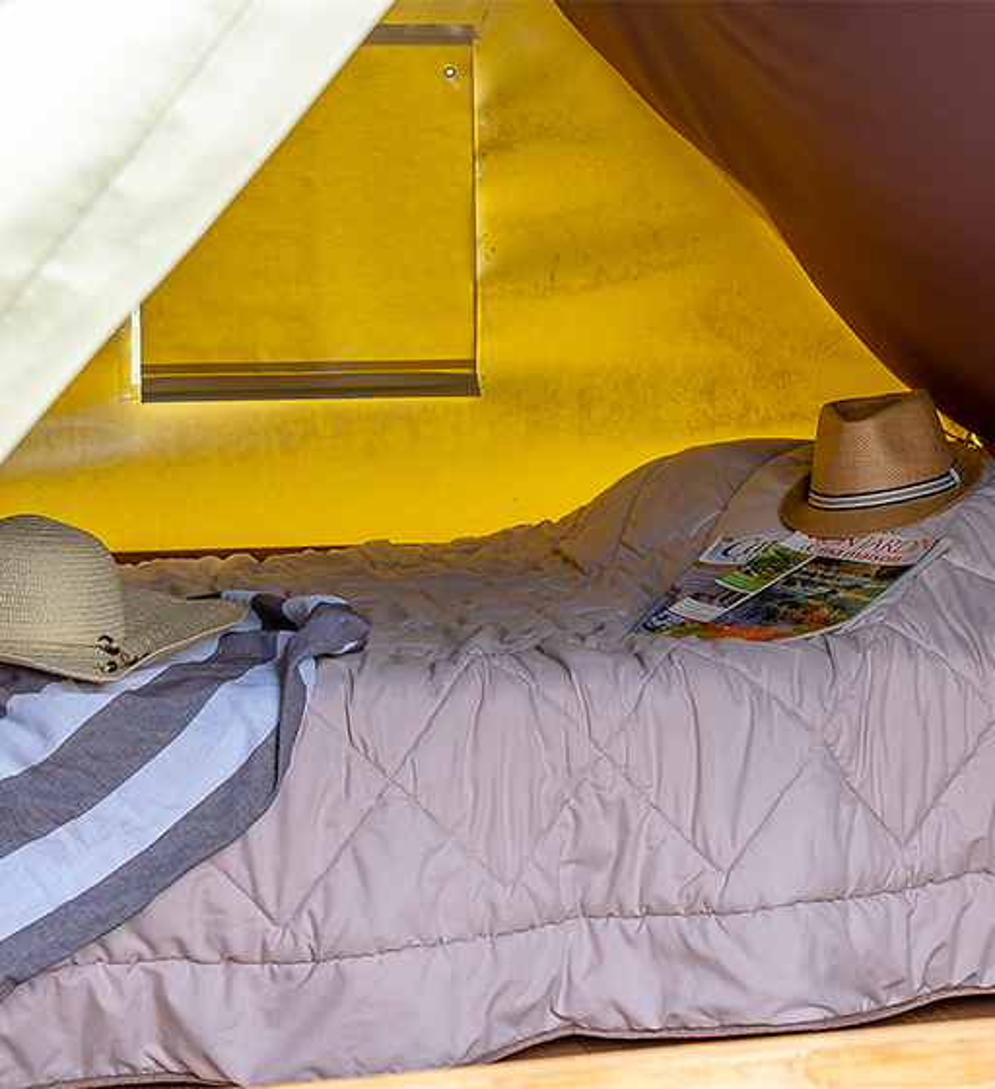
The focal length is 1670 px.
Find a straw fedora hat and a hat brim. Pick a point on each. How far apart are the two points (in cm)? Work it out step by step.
Straw fedora hat: at (879, 467), depth ≈ 214.8 cm
Hat brim: at (879, 514), depth ≈ 212.6 cm
Offset in the image plane ≈ 6.1 cm
Depth offset = 214.8 - 212.6 = 2.2 cm
Total distance = √(offset in the image plane² + depth offset²) = √(6.1² + 2.2²) = 6.5 cm
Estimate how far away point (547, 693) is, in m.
1.696
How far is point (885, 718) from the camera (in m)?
1.751
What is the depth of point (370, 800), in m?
1.637
